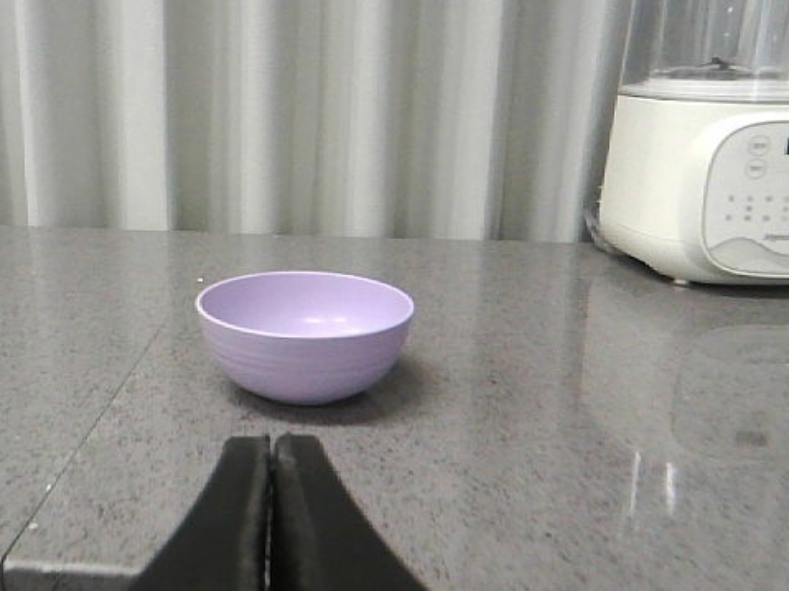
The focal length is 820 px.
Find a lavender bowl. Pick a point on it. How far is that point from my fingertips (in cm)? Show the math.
Where the fingertips would meet: pixel (275, 494), depth ≈ 12.0 cm
Lavender bowl: pixel (302, 338), depth ≈ 43.2 cm
Ahead = object depth - fingertip depth = 43.2 - 12.0 = 31.2 cm
Right of the fingertips ≈ 1.4 cm
Down from the fingertips ≈ -0.5 cm
Total distance = sqrt(ahead^2 + right^2 + down^2) = sqrt(31.2^2 + 1.4^2 + (-0.5)^2) = 31.2 cm
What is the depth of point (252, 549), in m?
0.086
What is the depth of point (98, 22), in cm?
92.5
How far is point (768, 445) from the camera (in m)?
0.445
